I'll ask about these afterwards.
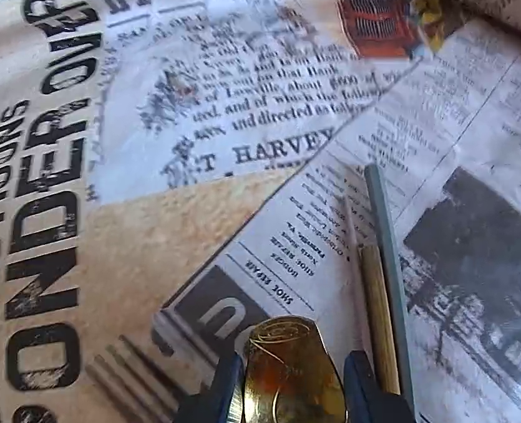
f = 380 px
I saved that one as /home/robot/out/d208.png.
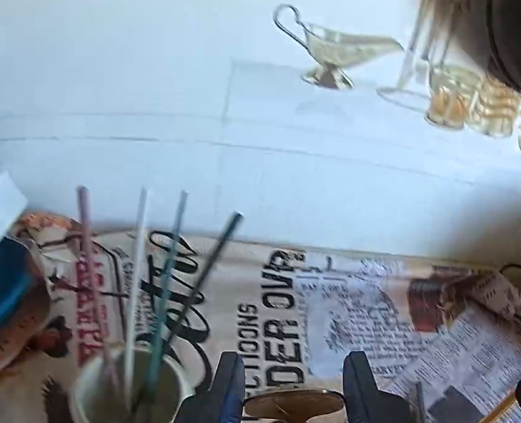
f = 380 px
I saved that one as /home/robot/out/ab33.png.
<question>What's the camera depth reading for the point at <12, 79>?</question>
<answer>roughly 349 mm</answer>
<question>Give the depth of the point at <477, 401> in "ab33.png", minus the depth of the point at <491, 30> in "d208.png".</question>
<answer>116 mm</answer>
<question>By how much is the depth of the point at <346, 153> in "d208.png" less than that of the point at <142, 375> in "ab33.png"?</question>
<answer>97 mm</answer>
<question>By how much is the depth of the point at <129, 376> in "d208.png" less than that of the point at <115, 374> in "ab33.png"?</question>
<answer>137 mm</answer>
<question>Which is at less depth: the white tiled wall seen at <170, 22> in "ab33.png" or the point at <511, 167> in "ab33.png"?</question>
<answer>the white tiled wall seen at <170, 22> in "ab33.png"</answer>
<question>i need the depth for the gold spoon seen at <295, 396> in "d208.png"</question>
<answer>roughly 107 mm</answer>
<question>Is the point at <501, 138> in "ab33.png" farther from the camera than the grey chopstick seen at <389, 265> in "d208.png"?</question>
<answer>yes</answer>
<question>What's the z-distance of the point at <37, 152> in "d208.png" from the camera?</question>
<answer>roughly 186 mm</answer>
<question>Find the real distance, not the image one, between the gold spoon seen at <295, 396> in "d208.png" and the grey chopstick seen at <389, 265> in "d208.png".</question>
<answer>roughly 62 mm</answer>
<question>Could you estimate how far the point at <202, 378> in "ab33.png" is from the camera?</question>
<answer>roughly 359 mm</answer>
